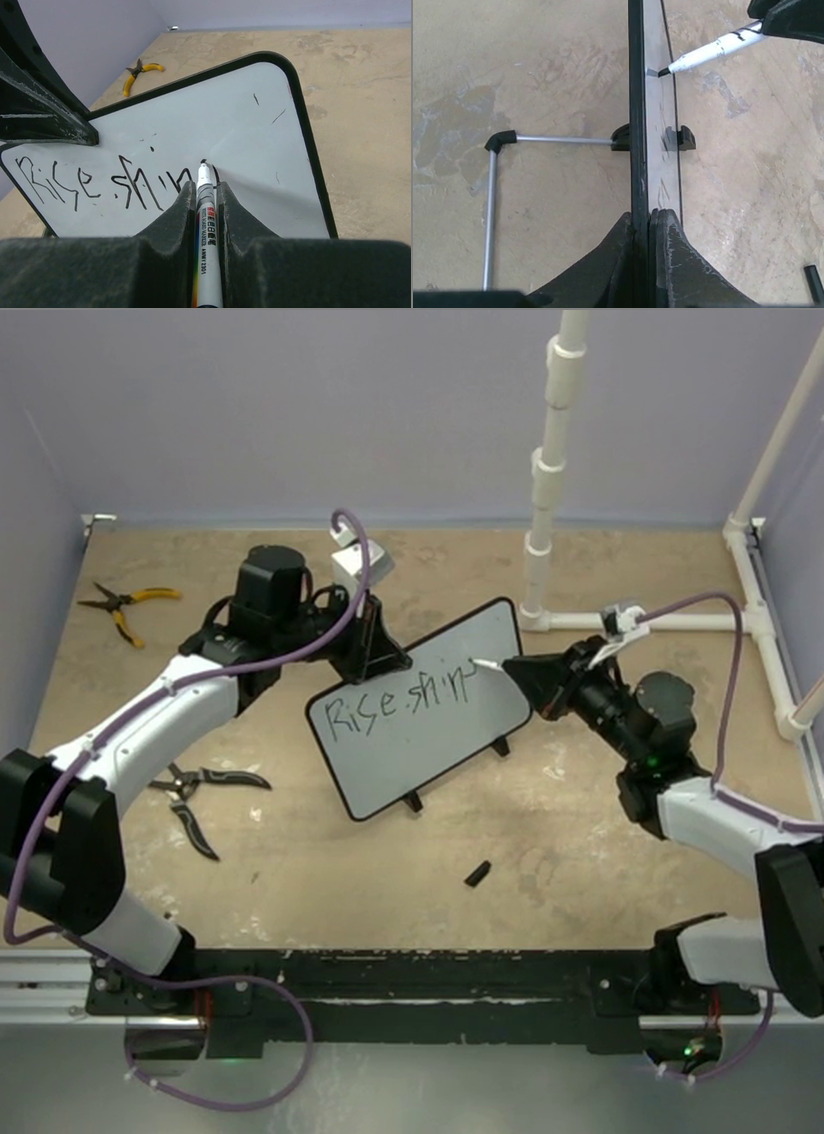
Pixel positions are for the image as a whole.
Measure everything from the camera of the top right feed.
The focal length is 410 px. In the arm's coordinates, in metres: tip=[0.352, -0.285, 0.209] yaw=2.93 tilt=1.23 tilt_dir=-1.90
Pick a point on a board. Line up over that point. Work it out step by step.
Board: pixel (637, 61)
Going straight down, the gripper lands at: (585, 265)
Gap right in the picture ≈ -0.012 m, after correcting for the viewing angle (in raw pixels, the point is right of the landing spot)
Gap up in the picture ≈ 0.048 m
Picture right, in the arm's axes = (cos(yaw), sin(yaw)) = (cos(2.93), sin(2.93)) = (-0.978, 0.210)
Picture up, in the arm's axes = (-sin(yaw), cos(yaw)) = (-0.210, -0.978)
Move = gap right · picture right + gap up · picture up = -0.012 · (-0.978, 0.210) + 0.048 · (-0.210, -0.978) = (0.002, -0.049) m
Target = tip + move = (0.352, -0.285) + (0.002, -0.049) = (0.354, -0.334) m
Length of the move = √(0.002² + (-0.049)²) = 0.049 m
Already lined up (within 0.02 m)? 0.049 ≥ 0.02, so no
